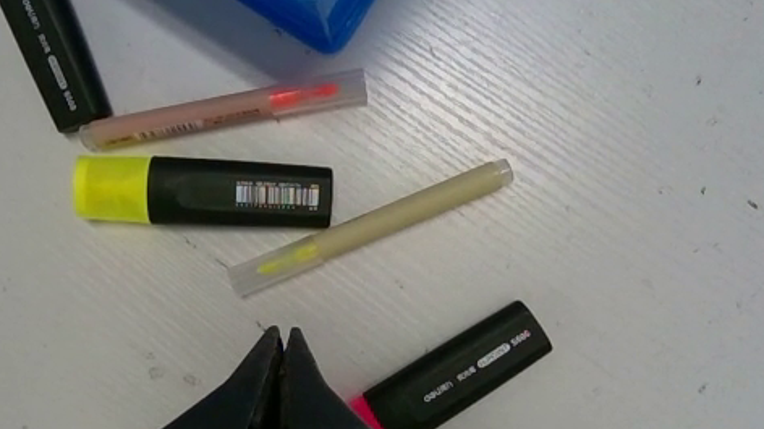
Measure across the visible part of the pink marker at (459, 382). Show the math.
True size ≈ 2.5 cm
Endpoints: (437, 348), (472, 402)
Apparent size = √((472 - 437)² + (402 - 348)²) = 64 px
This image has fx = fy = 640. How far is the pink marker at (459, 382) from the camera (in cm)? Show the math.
Distance = focal length × true size / apparent size = 640 × 2.5 / 64 = 25.0 cm
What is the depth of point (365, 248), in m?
0.259
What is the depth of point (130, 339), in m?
0.274
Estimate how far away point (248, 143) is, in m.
0.260
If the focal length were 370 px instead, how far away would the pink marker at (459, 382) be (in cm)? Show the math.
Distance = focal length × true size / apparent size = 370 × 2.5 / 64 = 14.5 cm
